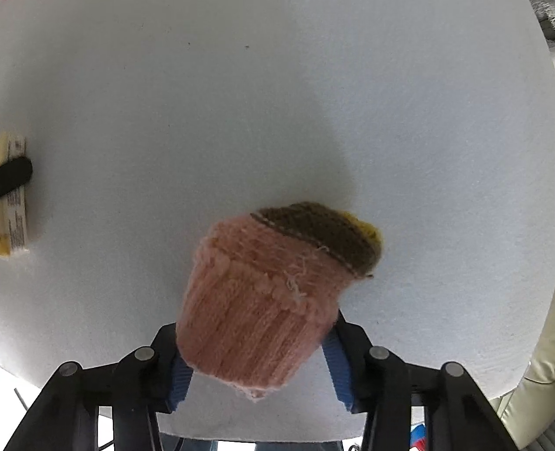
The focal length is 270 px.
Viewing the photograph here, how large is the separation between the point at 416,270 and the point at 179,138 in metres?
0.122

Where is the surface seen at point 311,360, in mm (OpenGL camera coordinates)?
(18, -67, -122)

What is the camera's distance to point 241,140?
4.10 inches

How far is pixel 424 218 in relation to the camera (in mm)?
111

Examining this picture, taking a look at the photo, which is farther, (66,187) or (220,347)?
(66,187)

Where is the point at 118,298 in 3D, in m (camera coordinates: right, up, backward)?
(-0.079, -0.036, -0.115)

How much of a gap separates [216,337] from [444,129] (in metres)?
0.130

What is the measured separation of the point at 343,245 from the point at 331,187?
2.9 centimetres

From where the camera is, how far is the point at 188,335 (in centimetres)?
7.7

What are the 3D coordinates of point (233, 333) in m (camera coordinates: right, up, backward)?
(-0.013, -0.033, -0.078)

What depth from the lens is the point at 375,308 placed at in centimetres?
11.8

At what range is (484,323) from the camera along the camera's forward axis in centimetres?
12.3

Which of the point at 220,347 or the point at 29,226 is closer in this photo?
the point at 220,347

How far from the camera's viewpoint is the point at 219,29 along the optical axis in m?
0.095

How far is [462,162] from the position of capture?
4.21 inches

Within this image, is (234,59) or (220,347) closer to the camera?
(220,347)

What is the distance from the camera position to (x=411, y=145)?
0.106 metres

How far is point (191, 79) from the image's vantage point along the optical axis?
99mm

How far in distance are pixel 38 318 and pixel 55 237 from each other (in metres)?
0.067

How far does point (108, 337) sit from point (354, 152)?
155 mm

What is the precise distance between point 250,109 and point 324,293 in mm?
76
